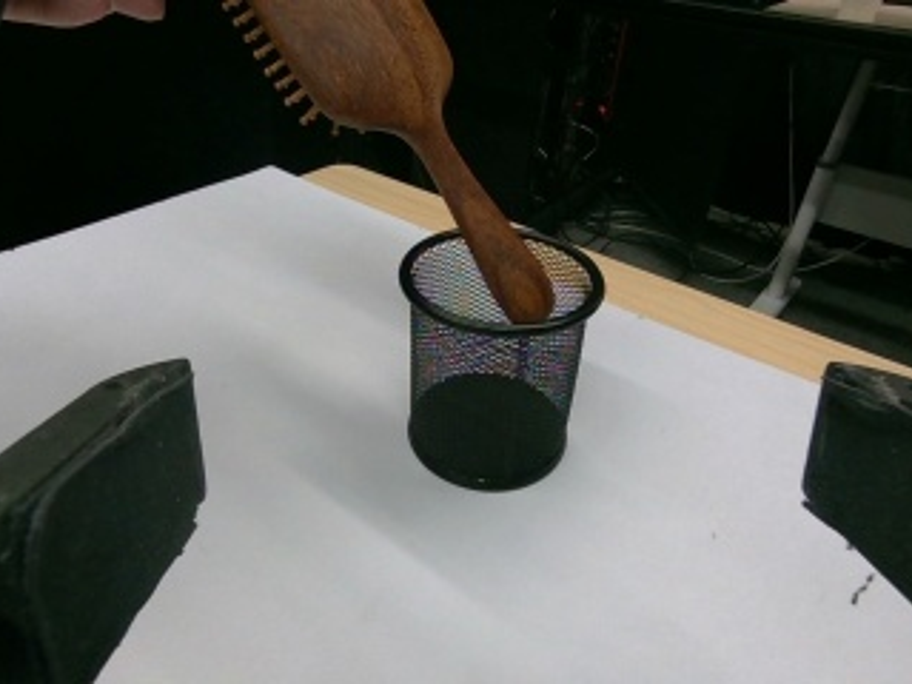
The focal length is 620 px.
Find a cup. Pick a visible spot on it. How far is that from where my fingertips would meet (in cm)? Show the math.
Where the fingertips would meet: pixel (494, 377), depth ≈ 11.2 cm
Cup: pixel (491, 366), depth ≈ 25.3 cm
Forward = object depth - fingertip depth = 25.3 - 11.2 = 14.1 cm
Right of the fingertips ≈ 1.0 cm
Down from the fingertips ≈ 0.4 cm
Straight-line distance = √(forward² + right² + down²) = √(14.1² + 1.0² + 0.4²) = 14.1 cm
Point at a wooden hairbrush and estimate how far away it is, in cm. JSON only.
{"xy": [357, 55], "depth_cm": 24.6}
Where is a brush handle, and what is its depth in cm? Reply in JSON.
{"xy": [511, 269], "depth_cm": 27.5}
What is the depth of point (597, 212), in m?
2.03
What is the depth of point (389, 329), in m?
0.40
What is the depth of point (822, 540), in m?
0.28
